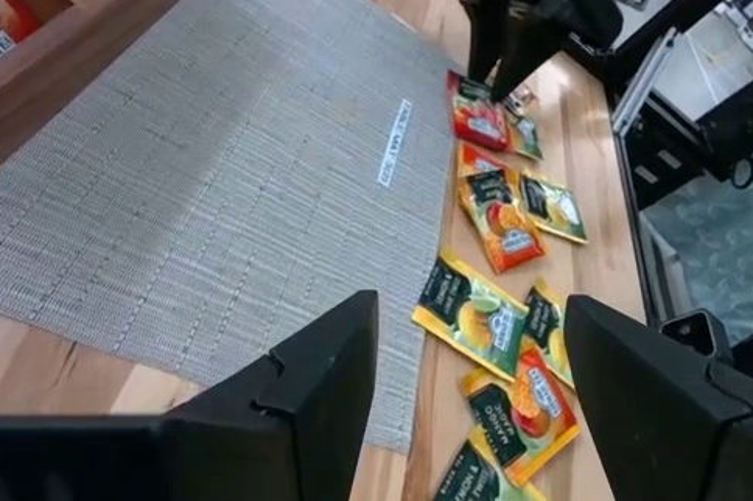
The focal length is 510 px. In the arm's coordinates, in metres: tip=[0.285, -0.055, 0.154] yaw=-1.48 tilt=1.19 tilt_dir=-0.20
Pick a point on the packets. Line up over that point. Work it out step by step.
Packets: at (487, 210)
Going straight down, the gripper lands at: (241, 490)
Error right in the picture: about 0.124 m
Error up in the picture: about 0.211 m
Picture right, in the arm's axes = (cos(yaw), sin(yaw)) = (cos(-1.48), sin(-1.48)) = (0.091, -0.996)
Picture up, in the arm's axes = (-sin(yaw), cos(yaw)) = (0.996, 0.091)
Move = error right * picture right + error up * picture up = 0.124 * (0.091, -0.996) + 0.211 * (0.996, 0.091) = (0.221, -0.104) m
New position = tip + move = (0.285, -0.055) + (0.221, -0.104) = (0.506, -0.159) m
Distance to move = sqrt(0.221^2 + (-0.104)^2) = 0.244 m
Lined up to begin with (within 0.02 m)? 0.244 >= 0.02, so no
